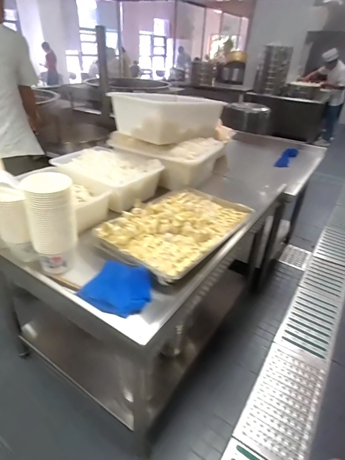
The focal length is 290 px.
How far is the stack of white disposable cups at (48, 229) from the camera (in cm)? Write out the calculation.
Edge pixels: (43, 171), (63, 273)
Actual size ~ 31.9 cm
Apparent size = sqrt((63 - 43)**2 + (273 - 171)**2) = 104 px
Distance = focal length * actual size / apparent size = 290 * 31.9 / 104 = 89.0 cm
